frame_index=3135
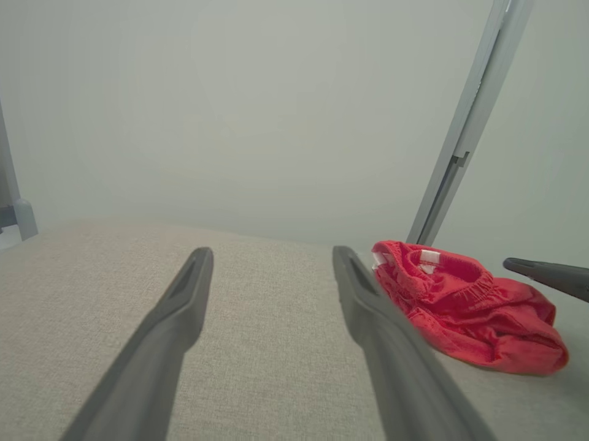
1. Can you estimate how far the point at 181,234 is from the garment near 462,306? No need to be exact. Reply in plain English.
35 cm or so.
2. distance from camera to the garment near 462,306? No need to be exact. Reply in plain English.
Around 29 cm.
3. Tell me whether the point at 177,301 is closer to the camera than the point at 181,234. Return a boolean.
True
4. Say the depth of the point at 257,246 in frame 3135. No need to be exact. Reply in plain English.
It's about 43 cm away.
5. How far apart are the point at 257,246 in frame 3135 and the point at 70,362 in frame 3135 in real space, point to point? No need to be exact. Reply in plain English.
It comes to 26 cm.
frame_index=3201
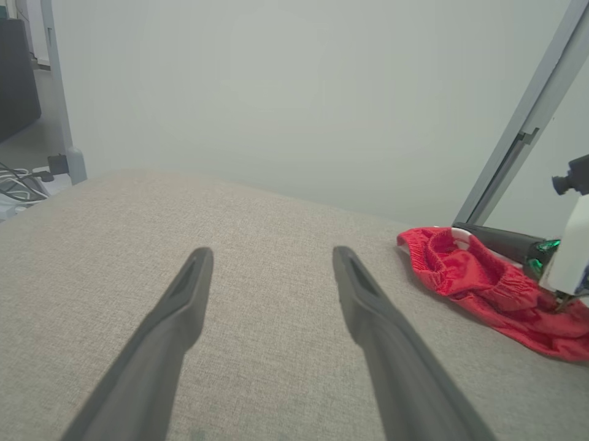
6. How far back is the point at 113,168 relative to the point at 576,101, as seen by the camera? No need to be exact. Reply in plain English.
Around 16 cm, I think.
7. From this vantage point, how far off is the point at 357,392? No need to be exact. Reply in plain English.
Roughly 19 cm from the viewpoint.
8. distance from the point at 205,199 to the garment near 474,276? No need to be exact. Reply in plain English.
Just about 31 cm.
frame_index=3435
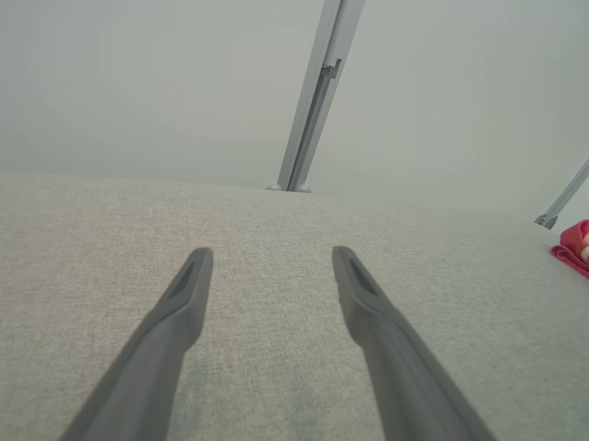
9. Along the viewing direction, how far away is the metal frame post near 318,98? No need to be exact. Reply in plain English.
61 cm.
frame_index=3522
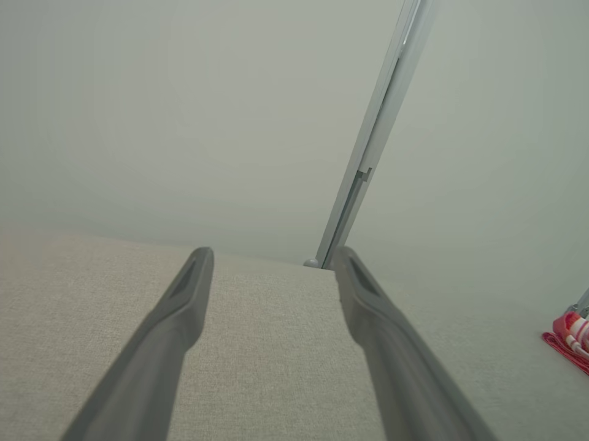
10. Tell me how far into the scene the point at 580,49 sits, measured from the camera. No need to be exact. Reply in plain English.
It's about 72 cm away.
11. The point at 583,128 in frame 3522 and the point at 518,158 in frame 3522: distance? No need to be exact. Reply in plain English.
Roughly 20 cm in a straight line.
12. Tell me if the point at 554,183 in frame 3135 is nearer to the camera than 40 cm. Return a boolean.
False
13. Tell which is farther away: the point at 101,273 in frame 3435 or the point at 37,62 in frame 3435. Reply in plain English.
Probably the point at 37,62 in frame 3435.
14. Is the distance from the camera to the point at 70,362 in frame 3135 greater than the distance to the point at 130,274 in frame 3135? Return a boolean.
False
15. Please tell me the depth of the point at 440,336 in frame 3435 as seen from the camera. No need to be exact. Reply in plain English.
Roughly 19 cm.
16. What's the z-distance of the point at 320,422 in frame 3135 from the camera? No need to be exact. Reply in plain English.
I'd estimate 20 cm.
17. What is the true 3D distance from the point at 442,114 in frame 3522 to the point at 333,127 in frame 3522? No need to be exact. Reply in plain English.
roughly 27 cm
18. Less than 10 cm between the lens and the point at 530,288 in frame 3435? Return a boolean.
False
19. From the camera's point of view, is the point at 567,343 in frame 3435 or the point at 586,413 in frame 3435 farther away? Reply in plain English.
It would be the point at 567,343 in frame 3435.
